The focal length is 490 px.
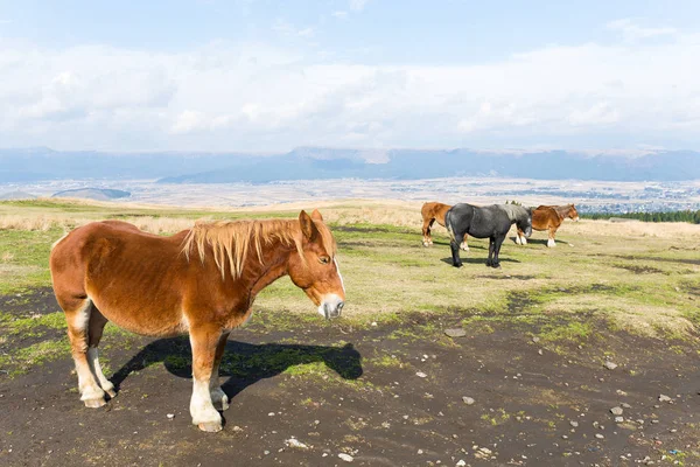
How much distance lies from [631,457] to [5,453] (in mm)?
7905

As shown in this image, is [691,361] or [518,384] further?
[691,361]

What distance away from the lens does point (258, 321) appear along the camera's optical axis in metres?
11.2

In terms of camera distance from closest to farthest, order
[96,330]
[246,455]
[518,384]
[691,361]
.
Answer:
[246,455], [96,330], [518,384], [691,361]

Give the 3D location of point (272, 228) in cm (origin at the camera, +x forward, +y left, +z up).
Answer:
(650, 103, 7)

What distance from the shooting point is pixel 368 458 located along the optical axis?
603cm

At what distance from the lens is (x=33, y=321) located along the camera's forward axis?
1031 centimetres

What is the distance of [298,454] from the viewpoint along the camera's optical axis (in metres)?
5.94

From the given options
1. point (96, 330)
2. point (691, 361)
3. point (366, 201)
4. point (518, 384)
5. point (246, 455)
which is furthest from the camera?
point (366, 201)

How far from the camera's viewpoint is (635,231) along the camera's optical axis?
38.8 meters

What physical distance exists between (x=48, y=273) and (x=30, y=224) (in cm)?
1169

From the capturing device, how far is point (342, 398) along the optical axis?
24.5 ft

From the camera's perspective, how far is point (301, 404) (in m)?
7.13

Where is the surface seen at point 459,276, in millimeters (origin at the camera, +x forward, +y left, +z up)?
(17781, -3950, -1542)

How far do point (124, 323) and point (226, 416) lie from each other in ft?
6.05

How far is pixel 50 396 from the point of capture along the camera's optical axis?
23.1 feet

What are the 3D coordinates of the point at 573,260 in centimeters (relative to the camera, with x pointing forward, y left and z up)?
(2298, -1046, -128)

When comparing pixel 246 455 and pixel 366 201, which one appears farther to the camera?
pixel 366 201

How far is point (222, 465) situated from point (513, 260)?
1871 cm

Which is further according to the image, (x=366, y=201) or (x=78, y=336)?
(x=366, y=201)

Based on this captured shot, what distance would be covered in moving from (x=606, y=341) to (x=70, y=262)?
35.4ft

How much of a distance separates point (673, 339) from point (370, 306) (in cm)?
732

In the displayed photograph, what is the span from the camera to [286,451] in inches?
236
